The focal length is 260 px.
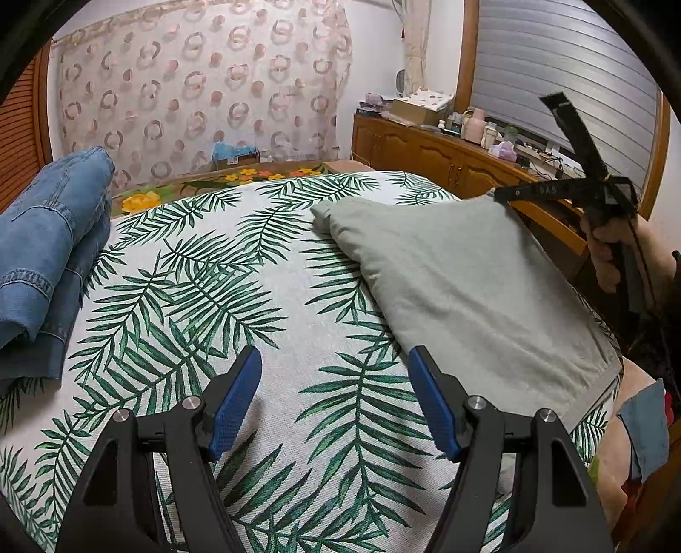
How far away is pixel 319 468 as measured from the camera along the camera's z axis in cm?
10.4

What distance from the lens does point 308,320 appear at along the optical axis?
0.176 metres

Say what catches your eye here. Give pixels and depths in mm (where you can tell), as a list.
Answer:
- palm-leaf sheet [264,297]: 188 mm
- ring-patterned curtain [204,94]

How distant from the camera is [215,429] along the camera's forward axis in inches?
2.48

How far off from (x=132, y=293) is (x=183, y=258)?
60 millimetres

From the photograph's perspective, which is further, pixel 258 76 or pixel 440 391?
pixel 258 76

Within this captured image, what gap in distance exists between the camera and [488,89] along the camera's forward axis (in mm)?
1185

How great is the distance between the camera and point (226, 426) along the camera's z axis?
6.9cm

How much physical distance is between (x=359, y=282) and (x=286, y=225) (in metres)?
0.112

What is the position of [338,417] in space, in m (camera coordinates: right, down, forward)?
(0.003, 0.069, 0.126)

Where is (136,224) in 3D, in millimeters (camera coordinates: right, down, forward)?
(-253, -79, 263)

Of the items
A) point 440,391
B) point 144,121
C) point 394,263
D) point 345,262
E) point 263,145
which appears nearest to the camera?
point 440,391

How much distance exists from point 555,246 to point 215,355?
1.453 m

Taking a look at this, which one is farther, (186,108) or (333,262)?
(186,108)

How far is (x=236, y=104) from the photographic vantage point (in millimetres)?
1454

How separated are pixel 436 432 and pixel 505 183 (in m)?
1.402

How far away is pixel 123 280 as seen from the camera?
188mm

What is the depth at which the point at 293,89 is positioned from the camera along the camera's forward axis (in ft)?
5.067
